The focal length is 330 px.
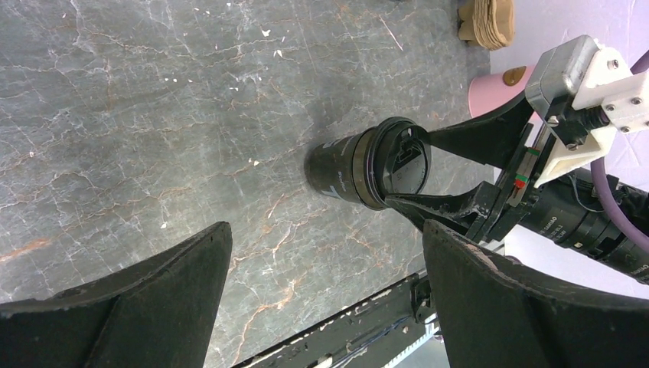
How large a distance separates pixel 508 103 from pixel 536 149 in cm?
6.8

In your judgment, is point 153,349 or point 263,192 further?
point 263,192

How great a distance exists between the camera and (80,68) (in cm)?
25.4

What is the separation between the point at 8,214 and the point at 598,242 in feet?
1.32

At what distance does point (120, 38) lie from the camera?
27.1 centimetres

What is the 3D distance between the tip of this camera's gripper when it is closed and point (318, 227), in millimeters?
273

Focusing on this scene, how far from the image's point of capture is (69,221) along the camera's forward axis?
0.826ft

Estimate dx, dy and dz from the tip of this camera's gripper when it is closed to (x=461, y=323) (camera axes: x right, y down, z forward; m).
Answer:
(0.044, 0.025, -0.045)

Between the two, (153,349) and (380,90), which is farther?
(380,90)

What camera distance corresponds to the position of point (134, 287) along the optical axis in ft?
0.26

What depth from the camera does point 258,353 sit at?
36.6 centimetres

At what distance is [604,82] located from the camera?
0.16m

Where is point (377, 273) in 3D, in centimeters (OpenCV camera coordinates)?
(7.2, 13.3, 50.0)

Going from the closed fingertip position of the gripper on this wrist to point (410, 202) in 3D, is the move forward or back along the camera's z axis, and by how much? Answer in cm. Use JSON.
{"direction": "forward", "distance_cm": 13.2}

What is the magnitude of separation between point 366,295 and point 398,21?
424mm

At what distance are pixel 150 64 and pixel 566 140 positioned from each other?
316 mm

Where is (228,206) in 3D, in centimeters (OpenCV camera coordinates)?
(-10.4, 2.2, 33.8)

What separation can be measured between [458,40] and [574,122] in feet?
1.85

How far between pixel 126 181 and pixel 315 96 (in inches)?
9.07

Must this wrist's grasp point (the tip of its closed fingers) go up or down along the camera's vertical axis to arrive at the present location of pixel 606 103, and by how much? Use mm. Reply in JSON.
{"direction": "up", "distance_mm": 58}

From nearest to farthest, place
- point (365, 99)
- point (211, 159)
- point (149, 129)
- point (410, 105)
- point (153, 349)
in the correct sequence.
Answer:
point (153, 349) < point (149, 129) < point (211, 159) < point (365, 99) < point (410, 105)

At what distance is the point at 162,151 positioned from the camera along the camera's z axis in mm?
295

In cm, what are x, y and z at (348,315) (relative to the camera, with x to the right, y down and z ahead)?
(2.6, 18.1, 45.9)

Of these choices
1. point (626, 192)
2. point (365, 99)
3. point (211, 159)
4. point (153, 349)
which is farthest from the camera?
point (365, 99)

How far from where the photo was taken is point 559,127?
17.5 cm

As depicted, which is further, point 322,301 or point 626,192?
point 322,301

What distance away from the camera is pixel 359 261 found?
18.56 inches
